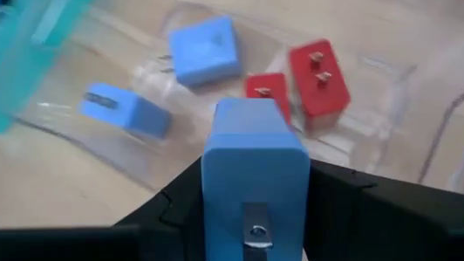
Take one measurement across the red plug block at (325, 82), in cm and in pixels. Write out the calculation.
Physical span ≈ 2.8 cm
Edges: (298, 90), (343, 78)
Span in pixels = √((343 − 298)² + (90 − 78)²) = 47 px
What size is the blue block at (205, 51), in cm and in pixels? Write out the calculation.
Physical span ≈ 5.5 cm
Edges: (172, 59), (236, 44)
Span in pixels = √((236 − 172)² + (59 − 44)²) = 66 px
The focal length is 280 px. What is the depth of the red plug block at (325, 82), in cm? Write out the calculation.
Distance = focal length × physical span ÷ span in pixels = 280 × 2.8 ÷ 47 = 16.7 cm
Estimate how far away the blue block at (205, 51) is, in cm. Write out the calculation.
Distance = focal length × physical span ÷ span in pixels = 280 × 5.5 ÷ 66 = 23.3 cm
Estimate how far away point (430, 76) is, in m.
0.214
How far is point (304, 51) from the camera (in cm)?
18.2
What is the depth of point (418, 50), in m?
0.220
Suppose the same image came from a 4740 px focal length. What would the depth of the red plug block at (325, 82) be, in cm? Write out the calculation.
Distance = focal length × physical span ÷ span in pixels = 4740 × 2.8 ÷ 47 = 282.4 cm
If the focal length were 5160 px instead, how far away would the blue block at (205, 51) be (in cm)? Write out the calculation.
Distance = focal length × physical span ÷ span in pixels = 5160 × 5.5 ÷ 66 = 430.0 cm
